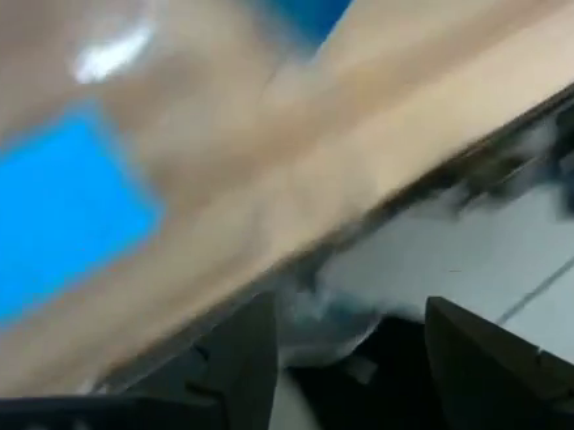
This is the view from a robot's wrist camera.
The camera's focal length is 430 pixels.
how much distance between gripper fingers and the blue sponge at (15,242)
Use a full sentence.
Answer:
Measured from the fingertips, the blue sponge at (15,242) is 7 inches away.
